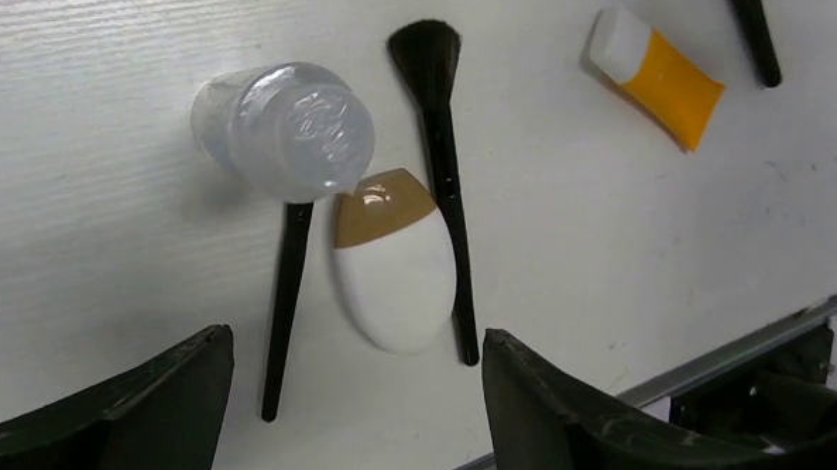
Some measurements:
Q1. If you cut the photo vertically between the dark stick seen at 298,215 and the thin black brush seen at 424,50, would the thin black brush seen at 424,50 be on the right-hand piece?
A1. yes

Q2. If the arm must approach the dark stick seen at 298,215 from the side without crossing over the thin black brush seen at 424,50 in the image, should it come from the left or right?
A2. left

